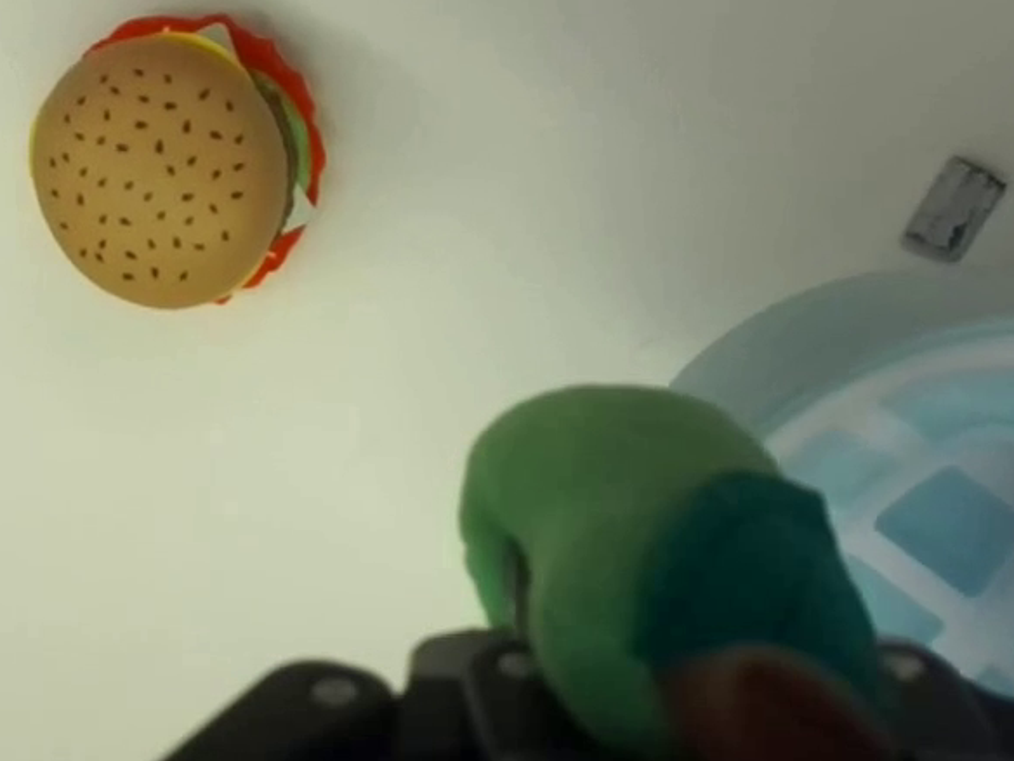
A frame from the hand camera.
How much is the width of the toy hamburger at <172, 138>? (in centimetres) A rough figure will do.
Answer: 8 cm
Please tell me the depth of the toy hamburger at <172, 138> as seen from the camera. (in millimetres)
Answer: 309 mm
